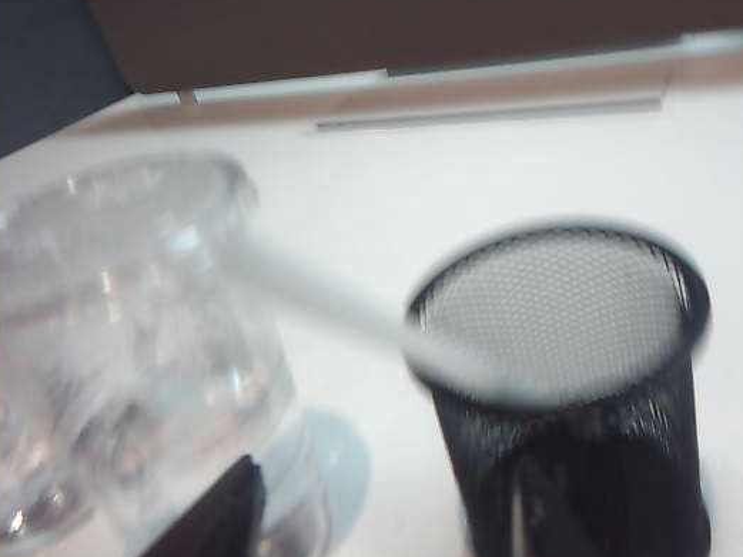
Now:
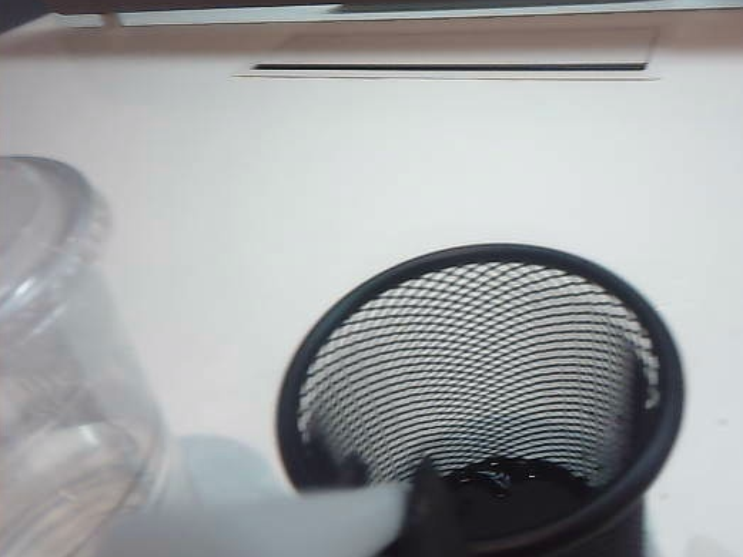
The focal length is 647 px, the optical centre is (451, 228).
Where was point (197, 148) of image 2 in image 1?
[273, 193]
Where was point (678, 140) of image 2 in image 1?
[690, 156]
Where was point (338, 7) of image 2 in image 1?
[383, 72]
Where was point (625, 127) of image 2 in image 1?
[644, 150]
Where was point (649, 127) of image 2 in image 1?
[665, 148]
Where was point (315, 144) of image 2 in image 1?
[374, 182]
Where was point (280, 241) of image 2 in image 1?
[351, 257]
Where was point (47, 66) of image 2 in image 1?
[135, 138]
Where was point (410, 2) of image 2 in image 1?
[448, 63]
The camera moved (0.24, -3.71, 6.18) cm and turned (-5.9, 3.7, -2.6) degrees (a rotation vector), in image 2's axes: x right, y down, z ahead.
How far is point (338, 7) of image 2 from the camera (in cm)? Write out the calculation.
Same point in image 1: (383, 72)
Lens distortion: small
Without the rotation = (383, 72) rotated by (5.9, -3.7, 2.6) degrees = (347, -6)
Shift in y = -6 - 7 = -13 px
Pixels from centre = -6 - 228 = -234 px
Depth = (focal length * move down - pixels from centre * move ahead) / shift = (647 * (-3.71) - (-234) * 6.18) / (-13) = (-2400.37 - (-1446.12)) / (-13) = -954.25 / (-13) = 73.4 cm
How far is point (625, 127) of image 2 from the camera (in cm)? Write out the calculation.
Same point in image 1: (644, 150)
Lens distortion: small
Without the rotation = (644, 150) rotated by (5.9, -3.7, 2.6) degrees = (607, 91)
Shift in y = 91 - 127 = -36 px
Pixels from centre = 91 - 228 = -137 px
Depth = (focal length * move down - pixels from centre * move ahead) / shift = (647 * (-3.71) - (-137) * 6.18) / (-36) = (-2400.37 - (-846.66)) / (-36) = -1553.71 / (-36) = 43.2 cm
